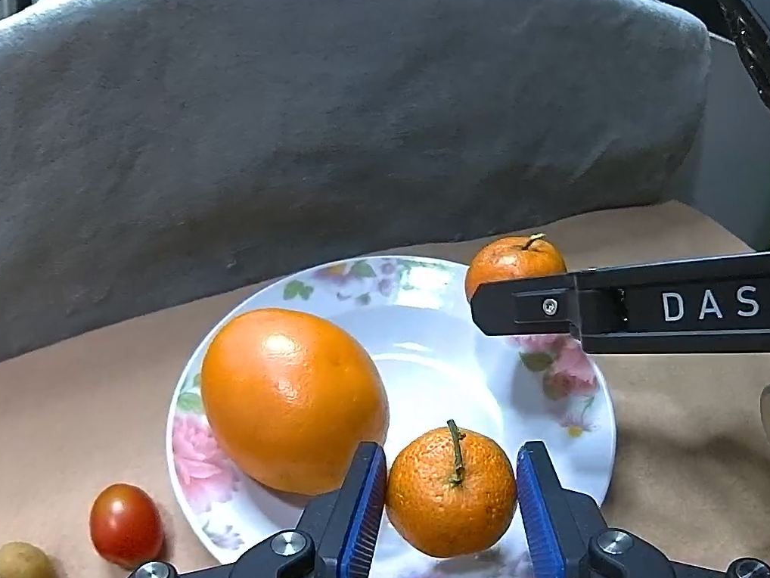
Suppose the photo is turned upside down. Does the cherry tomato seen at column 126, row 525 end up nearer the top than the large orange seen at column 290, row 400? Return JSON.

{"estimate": "yes"}

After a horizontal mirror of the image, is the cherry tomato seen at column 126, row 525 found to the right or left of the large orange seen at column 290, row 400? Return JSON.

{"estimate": "right"}

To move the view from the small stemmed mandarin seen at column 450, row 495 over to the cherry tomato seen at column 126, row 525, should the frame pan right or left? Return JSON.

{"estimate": "left"}

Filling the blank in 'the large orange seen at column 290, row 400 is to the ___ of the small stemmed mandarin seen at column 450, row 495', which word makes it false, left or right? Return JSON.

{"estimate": "right"}

